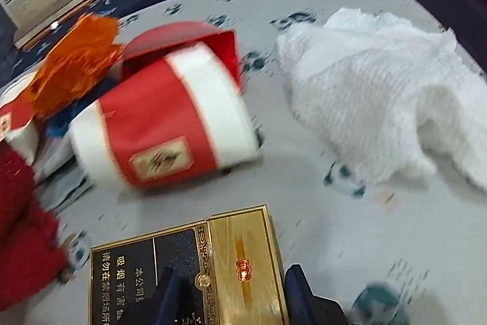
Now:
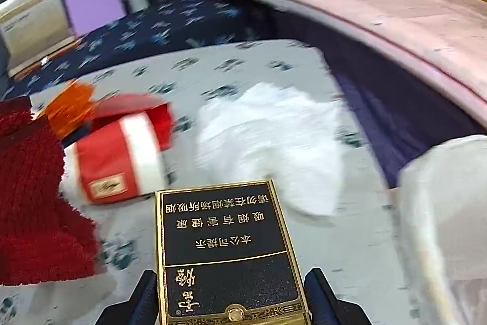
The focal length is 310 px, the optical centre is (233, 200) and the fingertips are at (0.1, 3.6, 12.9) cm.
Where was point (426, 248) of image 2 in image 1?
out of view
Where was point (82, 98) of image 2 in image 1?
[103, 38]
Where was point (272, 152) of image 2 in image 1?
[444, 95]
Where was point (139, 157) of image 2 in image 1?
[206, 108]
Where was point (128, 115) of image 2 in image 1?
[179, 48]
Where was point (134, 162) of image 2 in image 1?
[201, 115]
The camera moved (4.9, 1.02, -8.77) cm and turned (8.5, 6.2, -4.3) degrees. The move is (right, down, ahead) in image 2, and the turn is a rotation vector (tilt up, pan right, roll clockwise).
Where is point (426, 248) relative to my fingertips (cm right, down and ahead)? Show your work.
In image 1: out of view, so can't triangulate
Depth by eye: about 16.5 cm
Right of the camera: about 12.1 cm
Down from the camera: about 3.0 cm
Offset = (right, down, depth) - fingertips = (12.1, 3.0, 16.5) - (0.1, 3.6, 12.9) = (12.0, -0.6, 3.6) cm
Between the fingers? no
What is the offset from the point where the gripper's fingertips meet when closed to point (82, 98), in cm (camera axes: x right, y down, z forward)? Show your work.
In image 1: (103, 38)
Lens distortion: too large to triangulate
Depth by eye: about 27.5 cm
Right of the camera: about -15.3 cm
Down from the camera: about -10.4 cm
Offset = (right, down, depth) - fingertips = (-15.3, -10.4, 27.5) - (0.1, 3.6, 12.9) = (-15.4, -14.0, 14.6) cm
Between the fingers? no
